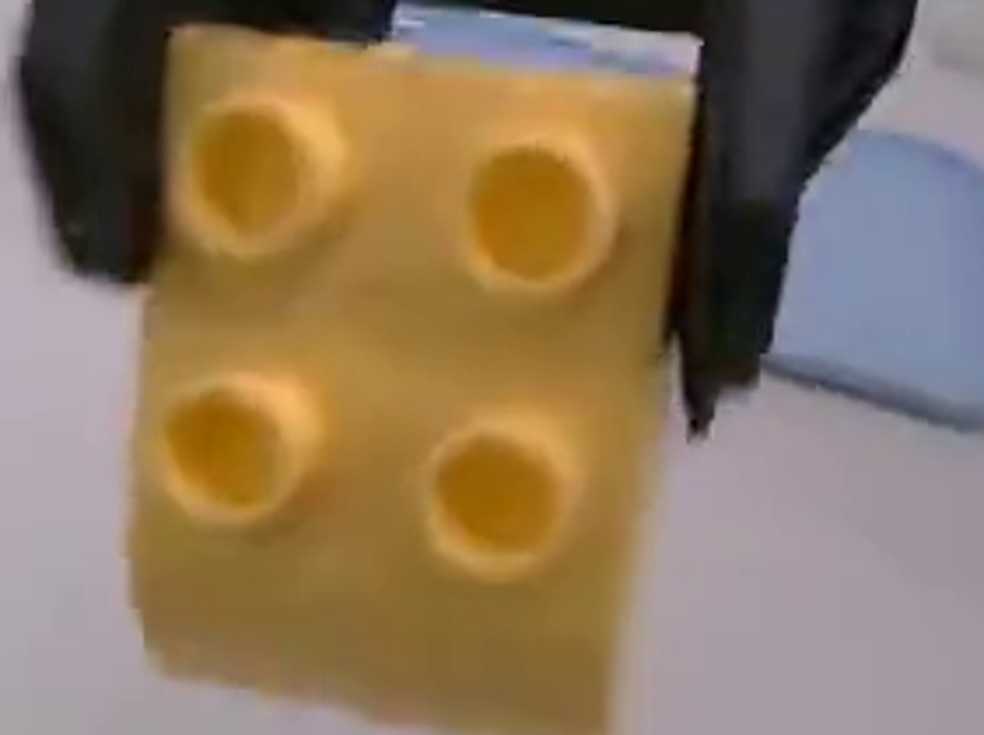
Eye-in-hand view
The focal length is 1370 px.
| the yellow studded plastic block width (real) | 1.2 inches. |
